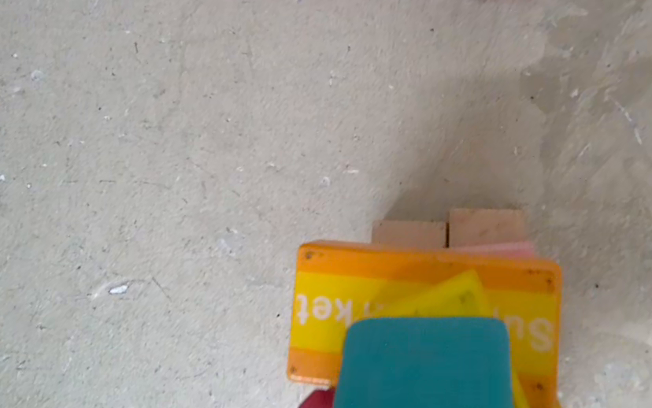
Between the spot at x=476, y=96 and the spot at x=53, y=306, the more distant from the lens is the spot at x=53, y=306.
As for the spot at x=137, y=205 and the spot at x=400, y=131, the farther away is the spot at x=137, y=205.
The z-distance from the camera to the spot at x=205, y=151 is 21.3 cm.
From where the picture was taken, the spot at x=585, y=254 is about 17.0 cm away.
Looking through the camera, the spot at x=581, y=263 is about 17.0 cm away.
